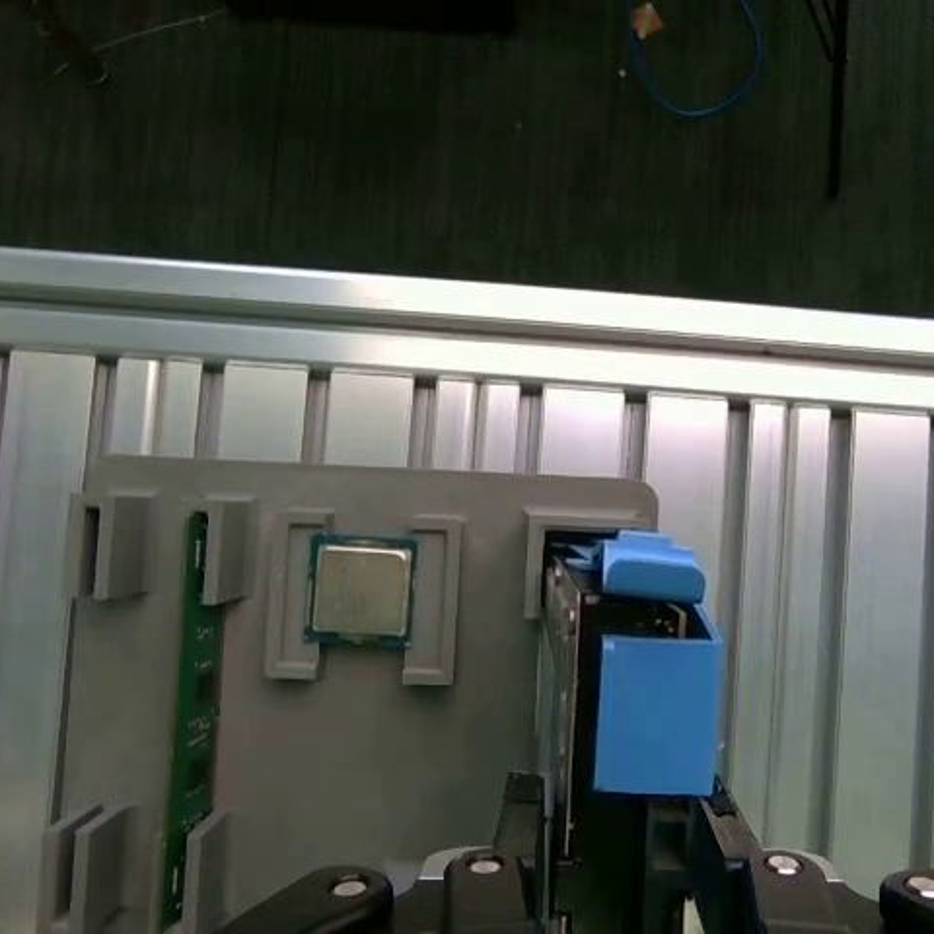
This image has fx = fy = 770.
Would you mind estimating how wide the processor chip at <359, 574> is? Measure in millimeters. Return JSON.
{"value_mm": 34}
